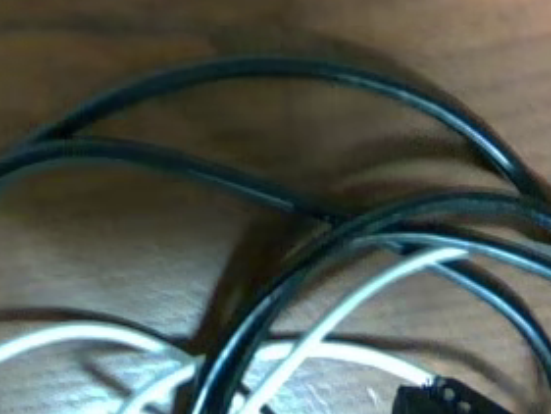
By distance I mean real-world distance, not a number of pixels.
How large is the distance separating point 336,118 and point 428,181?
0.025 m

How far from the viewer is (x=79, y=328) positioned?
129 mm

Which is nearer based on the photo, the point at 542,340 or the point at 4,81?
the point at 4,81

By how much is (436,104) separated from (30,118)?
3.32 inches

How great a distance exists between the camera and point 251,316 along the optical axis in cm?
13.2

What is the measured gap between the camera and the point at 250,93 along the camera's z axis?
5.30 inches

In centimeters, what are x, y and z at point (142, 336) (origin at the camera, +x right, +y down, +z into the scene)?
(-2.9, 2.8, 13.4)

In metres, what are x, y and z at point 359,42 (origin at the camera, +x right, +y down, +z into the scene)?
(0.017, -0.035, 0.138)

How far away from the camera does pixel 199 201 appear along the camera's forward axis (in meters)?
0.135

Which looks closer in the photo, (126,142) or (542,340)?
(126,142)

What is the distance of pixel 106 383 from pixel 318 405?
47mm

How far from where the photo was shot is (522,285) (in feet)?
0.504

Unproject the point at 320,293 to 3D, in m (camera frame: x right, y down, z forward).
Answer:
(0.009, 0.019, 0.144)

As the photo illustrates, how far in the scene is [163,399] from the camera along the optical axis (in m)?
0.138

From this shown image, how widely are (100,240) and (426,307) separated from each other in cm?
7.3

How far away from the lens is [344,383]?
0.147m

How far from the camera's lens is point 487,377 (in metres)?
0.155

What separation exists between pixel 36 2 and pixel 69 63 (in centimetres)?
1.4

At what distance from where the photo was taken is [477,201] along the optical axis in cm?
14.1

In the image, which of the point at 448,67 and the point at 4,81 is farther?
the point at 448,67

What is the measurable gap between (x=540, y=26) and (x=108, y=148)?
0.096 meters
